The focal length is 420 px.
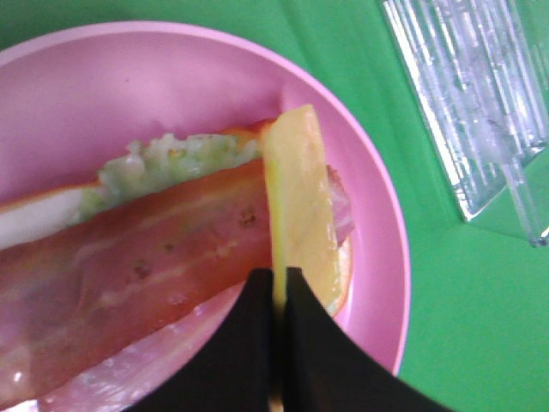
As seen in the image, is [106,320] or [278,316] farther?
[106,320]

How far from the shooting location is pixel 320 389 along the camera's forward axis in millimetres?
64

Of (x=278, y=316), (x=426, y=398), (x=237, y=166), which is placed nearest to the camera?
(x=426, y=398)

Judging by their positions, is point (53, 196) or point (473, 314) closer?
point (53, 196)

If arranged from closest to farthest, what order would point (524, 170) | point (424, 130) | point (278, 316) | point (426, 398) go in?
point (426, 398), point (278, 316), point (424, 130), point (524, 170)

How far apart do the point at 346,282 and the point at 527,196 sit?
4.26 inches

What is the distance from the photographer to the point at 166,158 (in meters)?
0.151

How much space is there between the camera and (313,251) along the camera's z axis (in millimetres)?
166

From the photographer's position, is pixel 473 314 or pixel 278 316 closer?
pixel 278 316

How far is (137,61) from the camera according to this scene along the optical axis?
6.07 inches

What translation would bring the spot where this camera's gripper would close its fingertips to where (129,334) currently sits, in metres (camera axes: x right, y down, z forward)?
(-0.047, 0.017, 0.019)

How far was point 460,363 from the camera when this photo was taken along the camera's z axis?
277 mm

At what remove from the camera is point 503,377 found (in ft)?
0.993

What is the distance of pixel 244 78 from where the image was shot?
0.569 ft

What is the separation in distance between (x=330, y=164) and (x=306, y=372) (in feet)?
0.450

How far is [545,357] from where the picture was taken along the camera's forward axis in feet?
1.084

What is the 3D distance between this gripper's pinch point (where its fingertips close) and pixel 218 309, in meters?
0.044

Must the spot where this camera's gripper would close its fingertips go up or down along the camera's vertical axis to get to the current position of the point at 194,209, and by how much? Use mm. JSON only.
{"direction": "up", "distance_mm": 24}

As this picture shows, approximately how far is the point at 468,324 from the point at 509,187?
4.23 inches

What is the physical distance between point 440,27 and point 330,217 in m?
0.150

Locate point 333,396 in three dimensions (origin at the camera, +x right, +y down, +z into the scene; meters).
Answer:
(0.009, 0.030, 0.062)

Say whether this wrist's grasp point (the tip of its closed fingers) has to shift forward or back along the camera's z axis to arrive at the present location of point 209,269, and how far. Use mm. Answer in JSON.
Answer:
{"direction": "forward", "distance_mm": 31}

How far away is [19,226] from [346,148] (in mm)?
131

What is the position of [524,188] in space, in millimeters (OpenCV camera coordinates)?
(129, 1, 220)

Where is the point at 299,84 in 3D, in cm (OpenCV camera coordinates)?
(1.1, -4.2, 17.4)

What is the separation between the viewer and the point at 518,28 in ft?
0.975

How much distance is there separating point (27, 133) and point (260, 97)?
0.288 ft
